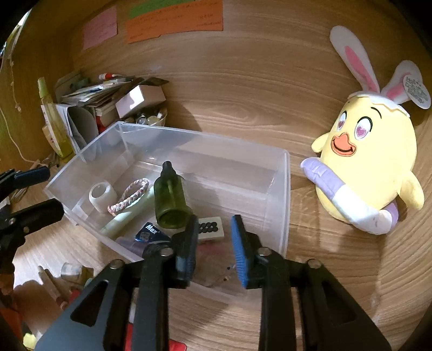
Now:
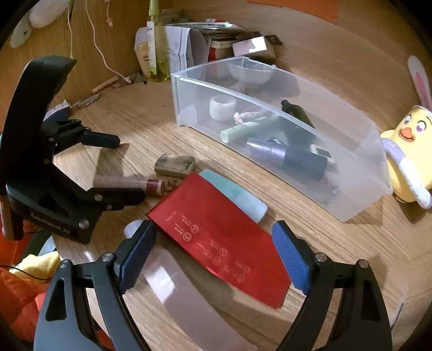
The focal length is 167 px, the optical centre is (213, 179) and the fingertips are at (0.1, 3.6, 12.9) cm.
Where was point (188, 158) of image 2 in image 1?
[78, 267]
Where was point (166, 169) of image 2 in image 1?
[68, 279]
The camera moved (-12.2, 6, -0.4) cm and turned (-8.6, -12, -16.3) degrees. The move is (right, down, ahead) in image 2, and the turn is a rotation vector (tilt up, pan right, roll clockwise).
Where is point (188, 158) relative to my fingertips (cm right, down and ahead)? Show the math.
Same point in image 1: (78, 267)
Lens distortion: too large to triangulate
Depth by eye ≈ 17.5 cm
Right of the camera = (x - centre x) * depth / focal length = (188 - 213) * 17.5 / 167 = -2.6 cm
Down from the camera = (y - centre y) * depth / focal length = (158 - 179) * 17.5 / 167 = -2.2 cm
From the fingertips = (right, down, depth) - fingertips = (-2.6, -2.2, 17.5) - (0.1, 3.6, 12.9) = (-2.7, -5.8, 4.6) cm
Between the fingers? no
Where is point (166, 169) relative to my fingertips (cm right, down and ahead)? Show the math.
Same point in image 1: (68, 279)
Lens distortion: too large to triangulate
Depth by eye ≈ 16.6 cm
Right of the camera = (x - centre x) * depth / focal length = (166 - 213) * 16.6 / 167 = -4.7 cm
Down from the camera = (y - centre y) * depth / focal length = (169 - 179) * 16.6 / 167 = -1.0 cm
From the fingertips = (right, down, depth) - fingertips = (-4.7, -1.0, 16.6) - (0.1, 3.6, 12.9) = (-4.8, -4.6, 3.7) cm
Between the fingers? no
